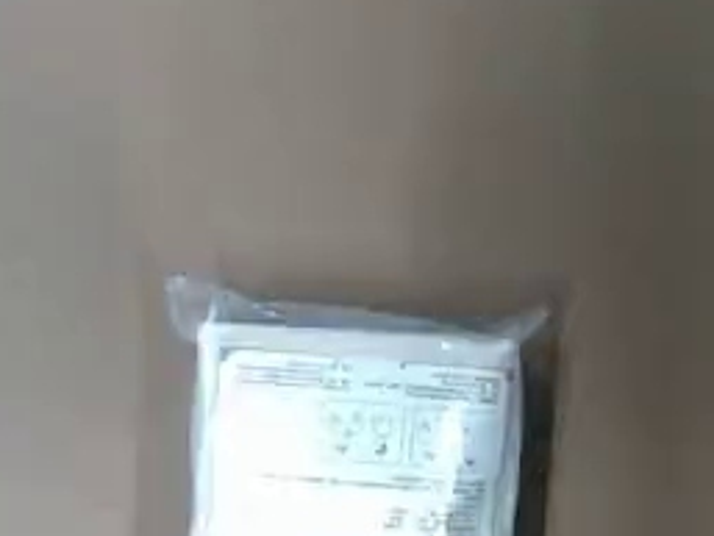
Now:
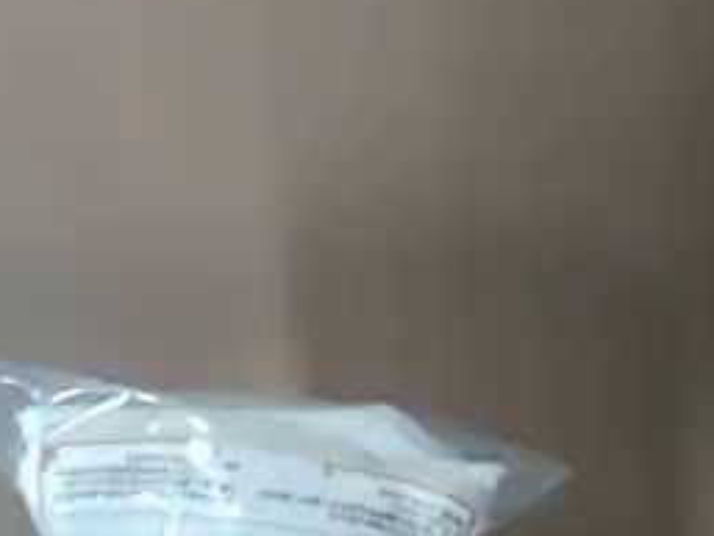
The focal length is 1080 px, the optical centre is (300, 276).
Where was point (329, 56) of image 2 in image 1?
[250, 179]
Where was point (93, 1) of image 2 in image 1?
[71, 133]
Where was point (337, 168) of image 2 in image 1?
[254, 263]
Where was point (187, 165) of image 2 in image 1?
[140, 259]
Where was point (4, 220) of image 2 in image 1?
out of view
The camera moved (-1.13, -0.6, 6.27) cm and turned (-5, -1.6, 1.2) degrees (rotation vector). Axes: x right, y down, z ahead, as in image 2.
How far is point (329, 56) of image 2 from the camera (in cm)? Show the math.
Same point in image 1: (250, 179)
Lens distortion: small
With the camera's turn undone = (250, 179) rotated by (5, 1.6, -1.2) degrees = (277, 84)
Shift in x = 277 - 329 = -52 px
Pixels from centre = 277 - 300 = -23 px
Depth = (focal length * move right - pixels from centre * move ahead) / shift = (1080 * (-1.13) - (-23) * 6.27) / (-52) = (-1220.4 - (-144.21)) / (-52) = -1076.19 / (-52) = 20.7 cm
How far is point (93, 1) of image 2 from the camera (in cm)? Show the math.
Same point in image 1: (71, 133)
Lens distortion: small
With the camera's turn undone = (71, 133) rotated by (5, 1.6, -1.2) degrees = (95, 41)
Shift in y = 41 - 1 = 40 px
Pixels from centre = 41 - 276 = -235 px
Depth = (focal length * move down - pixels from centre * move ahead) / shift = (1080 * (-0.6) - (-235) * 6.27) / 40 = (-648 - (-1473.45)) / 40 = 825.45 / 40 = 20.6 cm
